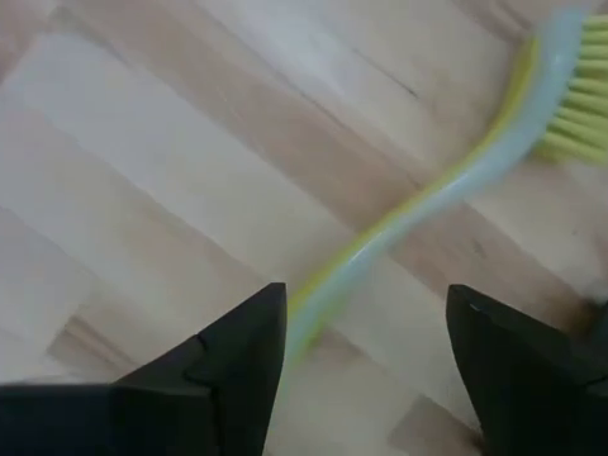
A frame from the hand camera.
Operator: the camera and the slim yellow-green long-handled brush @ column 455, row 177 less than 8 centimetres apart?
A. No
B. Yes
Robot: A
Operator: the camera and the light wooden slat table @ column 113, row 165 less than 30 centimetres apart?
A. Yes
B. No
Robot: A
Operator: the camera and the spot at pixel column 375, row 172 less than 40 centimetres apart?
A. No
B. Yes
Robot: B
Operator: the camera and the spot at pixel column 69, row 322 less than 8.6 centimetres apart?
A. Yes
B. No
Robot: B
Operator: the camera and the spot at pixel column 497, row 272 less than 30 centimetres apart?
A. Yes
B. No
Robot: A
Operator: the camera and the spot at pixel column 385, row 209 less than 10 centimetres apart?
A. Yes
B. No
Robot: B
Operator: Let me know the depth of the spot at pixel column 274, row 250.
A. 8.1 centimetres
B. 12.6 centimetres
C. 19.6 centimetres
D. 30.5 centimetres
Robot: C
